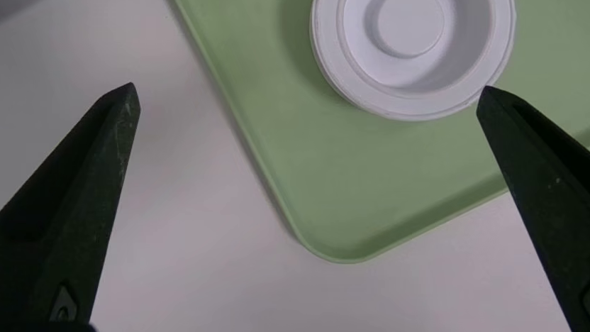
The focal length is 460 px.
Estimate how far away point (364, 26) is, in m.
0.252
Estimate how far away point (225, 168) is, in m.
0.279
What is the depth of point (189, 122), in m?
0.277
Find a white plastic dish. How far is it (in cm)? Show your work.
Position in the image: (413, 13)
Opposite edges: (311, 17), (515, 17)
Apparent size = 515 - 311 = 204 px
Actual size ≈ 10.6 cm
Distance from the camera = focal length · actual size / apparent size = 460 · 10.6 / 204 = 23.9 cm
